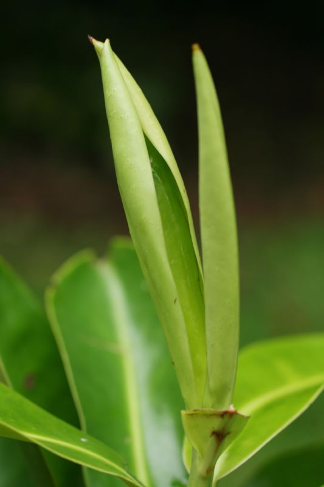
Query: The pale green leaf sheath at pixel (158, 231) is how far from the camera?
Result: 26 cm.
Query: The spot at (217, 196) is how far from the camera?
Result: 24 cm.
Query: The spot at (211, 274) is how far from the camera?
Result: 24 cm.
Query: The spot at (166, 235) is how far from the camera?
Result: 26 cm.
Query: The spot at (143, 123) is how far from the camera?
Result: 26 cm.
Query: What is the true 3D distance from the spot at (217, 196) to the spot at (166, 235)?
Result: ~3 cm
